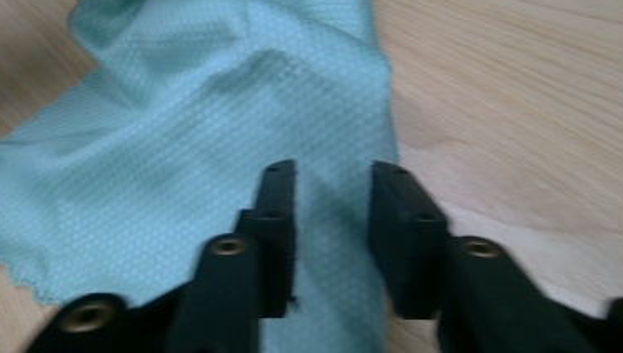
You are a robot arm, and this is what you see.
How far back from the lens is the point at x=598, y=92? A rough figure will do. 135mm
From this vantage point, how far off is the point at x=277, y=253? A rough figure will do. 74mm
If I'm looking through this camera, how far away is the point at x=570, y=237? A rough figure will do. 114mm
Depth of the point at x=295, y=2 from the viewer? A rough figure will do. 169mm
